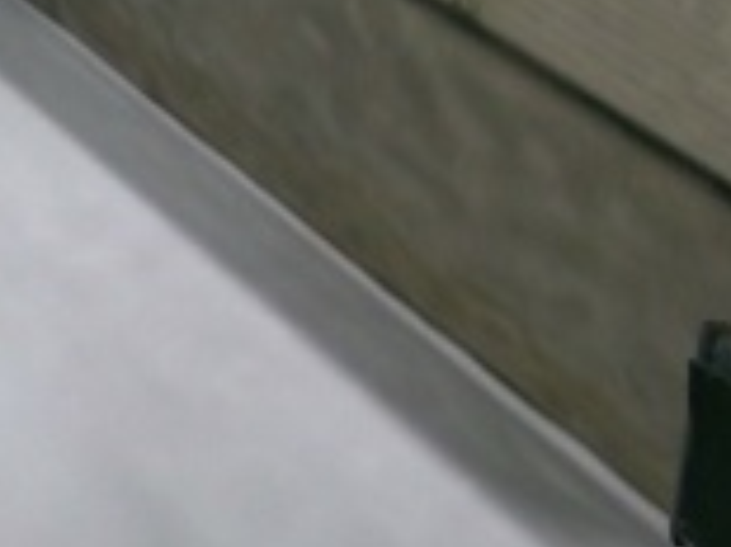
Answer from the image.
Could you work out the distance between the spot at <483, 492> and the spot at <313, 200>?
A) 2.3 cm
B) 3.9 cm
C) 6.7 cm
C
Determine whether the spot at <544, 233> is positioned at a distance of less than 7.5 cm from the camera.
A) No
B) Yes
A
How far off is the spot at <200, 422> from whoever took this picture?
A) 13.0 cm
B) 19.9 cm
B
